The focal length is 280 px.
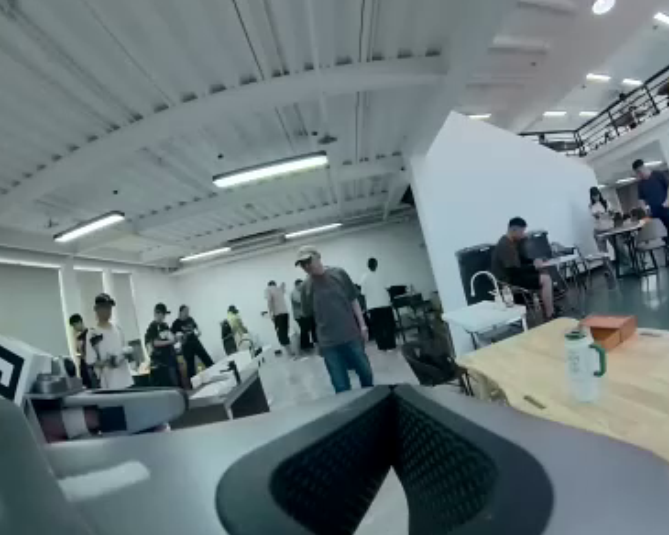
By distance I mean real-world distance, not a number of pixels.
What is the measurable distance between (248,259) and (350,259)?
213.2 centimetres

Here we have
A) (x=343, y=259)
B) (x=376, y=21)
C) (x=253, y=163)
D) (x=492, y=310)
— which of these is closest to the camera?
(x=376, y=21)

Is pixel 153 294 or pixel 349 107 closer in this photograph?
pixel 349 107

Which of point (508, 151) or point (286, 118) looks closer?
point (286, 118)

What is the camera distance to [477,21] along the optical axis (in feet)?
3.830

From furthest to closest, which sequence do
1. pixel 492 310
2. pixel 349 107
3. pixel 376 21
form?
pixel 349 107 > pixel 492 310 > pixel 376 21

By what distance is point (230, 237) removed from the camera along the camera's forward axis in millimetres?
5355

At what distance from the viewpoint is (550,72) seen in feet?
16.769

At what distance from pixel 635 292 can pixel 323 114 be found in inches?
151.41

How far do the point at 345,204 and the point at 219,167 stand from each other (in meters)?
2.580

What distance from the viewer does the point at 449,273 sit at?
3132mm

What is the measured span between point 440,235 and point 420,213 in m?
0.384

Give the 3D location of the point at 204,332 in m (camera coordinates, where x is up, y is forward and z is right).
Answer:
(-1.361, 5.775, -2.760)

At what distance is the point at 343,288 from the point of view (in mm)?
2340

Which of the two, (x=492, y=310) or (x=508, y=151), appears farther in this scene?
(x=508, y=151)

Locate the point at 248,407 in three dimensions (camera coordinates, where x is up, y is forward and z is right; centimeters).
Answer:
(-116.7, 224.6, -75.3)

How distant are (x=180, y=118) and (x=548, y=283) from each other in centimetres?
358.0

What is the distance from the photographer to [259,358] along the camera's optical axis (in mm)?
4126

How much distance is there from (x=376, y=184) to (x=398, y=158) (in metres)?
1.001

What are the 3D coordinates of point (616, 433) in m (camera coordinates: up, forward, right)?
(-0.448, 0.418, 0.679)

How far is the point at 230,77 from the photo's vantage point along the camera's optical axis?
1.749 meters

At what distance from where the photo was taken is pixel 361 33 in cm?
148.7

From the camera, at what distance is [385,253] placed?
5.666m
